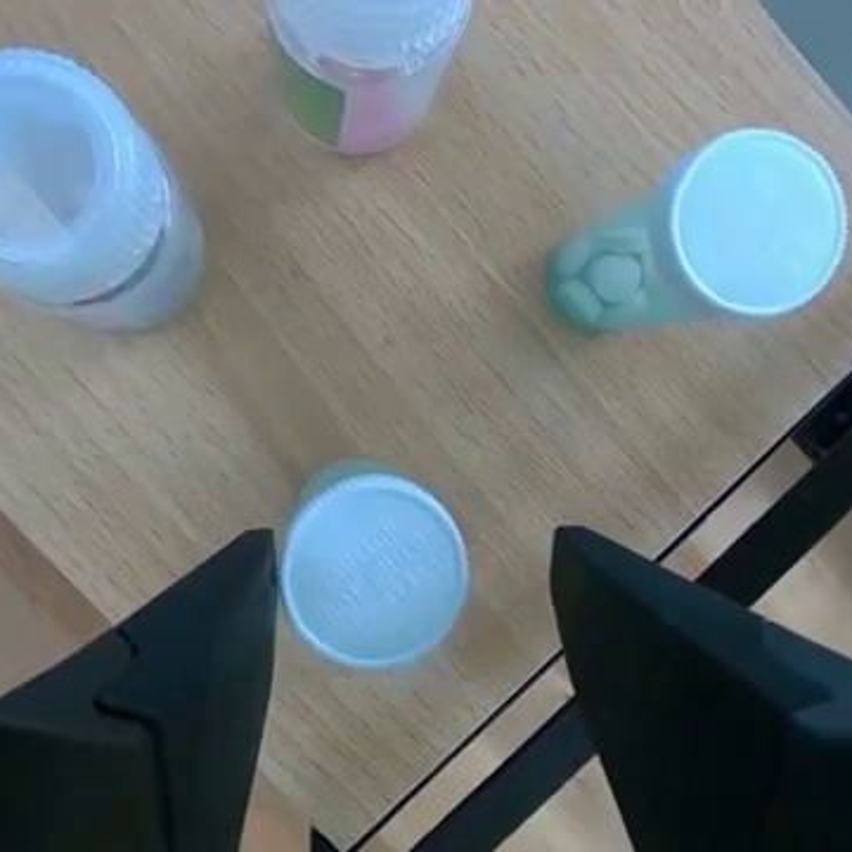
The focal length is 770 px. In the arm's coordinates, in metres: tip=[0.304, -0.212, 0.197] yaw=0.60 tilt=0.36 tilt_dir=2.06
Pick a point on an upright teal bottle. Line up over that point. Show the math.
Upright teal bottle: at (377, 571)
Spot straight below the gripper: (427, 559)
Gap right in the picture ≈ -0.007 m
Gap up in the picture ≈ -0.001 m
Picture right, in the arm's axes = (cos(yaw), sin(yaw)) = (cos(0.60), sin(0.60)) = (0.825, 0.565)
Picture up, in the arm's axes = (-sin(yaw), cos(yaw)) = (-0.565, 0.825)
Move = gap right · picture right + gap up · picture up = -0.007 · (0.825, 0.565) + (-0.001) · (-0.565, 0.825) = (-0.005, -0.005) m
New position = tip + move = (0.304, -0.212) + (-0.005, -0.005) = (0.299, -0.217) m
Distance to move = √((-0.005)² + (-0.005)²) = 0.007 m
Already lined up (within 0.02 m)? 0.007 < 0.02, so yes
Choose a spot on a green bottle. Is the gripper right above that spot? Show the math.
Green bottle: at (718, 230)
Spot straight below the gripper: (427, 559)
Gap right in the picture ≈ 0.040 m
Gap up in the picture ≈ 0.046 m
Picture right, in the arm's axes = (cos(yaw), sin(yaw)) = (cos(0.60), sin(0.60)) = (0.825, 0.565)
Picture up, in the arm's axes = (-sin(yaw), cos(yaw)) = (-0.565, 0.825)
Move = gap right · picture right + gap up · picture up = 0.040 · (0.825, 0.565) + 0.046 · (-0.565, 0.825) = (0.007, 0.061) m
New position = tip + move = (0.304, -0.212) + (0.007, 0.061) = (0.311, -0.151) m
Distance to move = √(0.007² + 0.061²) = 0.061 m
Lined up (within 0.02 m)? 0.061 ≥ 0.02, so no
